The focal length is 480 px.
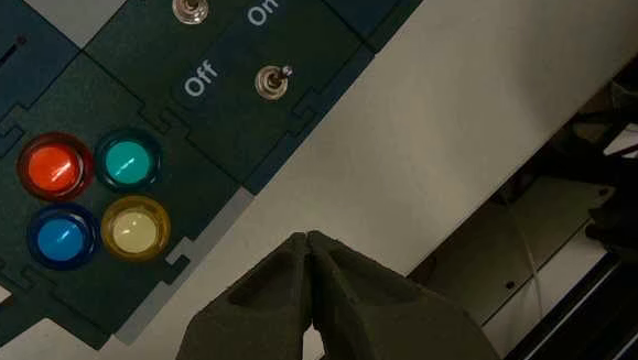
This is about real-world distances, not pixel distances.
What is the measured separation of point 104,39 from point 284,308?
0.599 ft

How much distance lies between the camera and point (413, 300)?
0.301 ft

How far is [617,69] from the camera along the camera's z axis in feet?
1.365

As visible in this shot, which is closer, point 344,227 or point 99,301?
point 99,301

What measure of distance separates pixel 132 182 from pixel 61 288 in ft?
0.215

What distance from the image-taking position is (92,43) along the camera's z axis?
0.214 meters

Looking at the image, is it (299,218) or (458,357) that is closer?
(458,357)

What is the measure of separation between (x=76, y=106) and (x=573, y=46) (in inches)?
14.63

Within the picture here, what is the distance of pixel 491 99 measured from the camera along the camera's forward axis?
0.381m

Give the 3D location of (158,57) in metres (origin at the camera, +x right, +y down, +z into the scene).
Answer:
(-0.078, -0.060, 0.224)

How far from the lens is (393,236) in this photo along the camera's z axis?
1.229 ft

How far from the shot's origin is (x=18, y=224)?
0.215m

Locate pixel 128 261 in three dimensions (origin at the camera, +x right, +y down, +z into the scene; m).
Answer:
(-0.096, 0.041, 0.234)

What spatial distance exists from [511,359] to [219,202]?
1.071 ft

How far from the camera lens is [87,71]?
0.215m

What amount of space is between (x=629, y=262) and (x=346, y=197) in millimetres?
259

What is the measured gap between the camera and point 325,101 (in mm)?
254

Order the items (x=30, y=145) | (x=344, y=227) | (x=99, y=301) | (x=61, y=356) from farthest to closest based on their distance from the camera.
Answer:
(x=344, y=227), (x=61, y=356), (x=99, y=301), (x=30, y=145)

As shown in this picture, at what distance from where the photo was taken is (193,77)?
23.1cm

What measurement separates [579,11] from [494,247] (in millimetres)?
267

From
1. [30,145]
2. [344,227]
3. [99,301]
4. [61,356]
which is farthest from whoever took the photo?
[344,227]

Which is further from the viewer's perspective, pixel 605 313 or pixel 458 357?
pixel 605 313

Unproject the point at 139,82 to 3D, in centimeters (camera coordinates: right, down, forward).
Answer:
(-8.7, -4.8, 22.3)
